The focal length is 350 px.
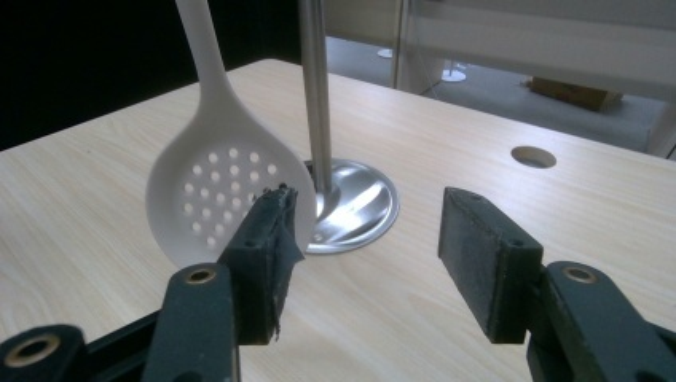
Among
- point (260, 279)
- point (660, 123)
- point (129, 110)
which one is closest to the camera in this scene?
point (260, 279)

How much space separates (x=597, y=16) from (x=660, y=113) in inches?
25.47

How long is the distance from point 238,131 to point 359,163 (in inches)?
8.31

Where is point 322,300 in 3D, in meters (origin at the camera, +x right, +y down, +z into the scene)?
(-0.011, 0.082, 0.260)

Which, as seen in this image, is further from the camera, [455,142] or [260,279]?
[455,142]

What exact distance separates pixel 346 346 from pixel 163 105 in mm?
482

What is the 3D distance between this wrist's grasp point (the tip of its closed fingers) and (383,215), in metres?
0.214

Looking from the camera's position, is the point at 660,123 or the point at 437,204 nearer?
the point at 437,204

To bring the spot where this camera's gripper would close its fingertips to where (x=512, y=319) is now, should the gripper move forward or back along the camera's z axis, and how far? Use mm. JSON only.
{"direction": "back", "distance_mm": 39}

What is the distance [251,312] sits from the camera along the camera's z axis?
0.241ft

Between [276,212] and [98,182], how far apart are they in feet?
1.291

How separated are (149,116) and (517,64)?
139.9 centimetres

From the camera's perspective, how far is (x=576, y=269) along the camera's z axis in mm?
68

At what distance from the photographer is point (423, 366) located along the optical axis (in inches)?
8.62

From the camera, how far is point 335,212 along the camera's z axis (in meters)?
0.327

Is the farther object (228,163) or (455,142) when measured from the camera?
(455,142)

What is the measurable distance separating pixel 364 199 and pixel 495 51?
4.528 ft

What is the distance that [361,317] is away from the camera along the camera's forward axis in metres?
0.248

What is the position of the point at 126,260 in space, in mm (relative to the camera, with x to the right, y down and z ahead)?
(-181, 60, 296)

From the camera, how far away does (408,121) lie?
18.81 inches

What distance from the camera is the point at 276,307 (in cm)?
7.8

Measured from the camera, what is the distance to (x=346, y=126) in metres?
0.472

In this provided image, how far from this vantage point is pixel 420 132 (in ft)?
1.487

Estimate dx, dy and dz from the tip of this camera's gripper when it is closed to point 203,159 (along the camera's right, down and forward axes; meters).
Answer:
(-0.089, -0.025, 0.094)

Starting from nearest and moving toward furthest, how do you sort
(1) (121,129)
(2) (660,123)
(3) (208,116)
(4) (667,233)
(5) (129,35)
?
(3) (208,116) → (4) (667,233) → (1) (121,129) → (5) (129,35) → (2) (660,123)

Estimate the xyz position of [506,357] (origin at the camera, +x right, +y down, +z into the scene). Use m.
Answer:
(0.109, 0.108, 0.222)

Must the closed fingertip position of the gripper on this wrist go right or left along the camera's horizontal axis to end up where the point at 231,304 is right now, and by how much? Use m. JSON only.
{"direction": "left", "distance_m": 0.027}
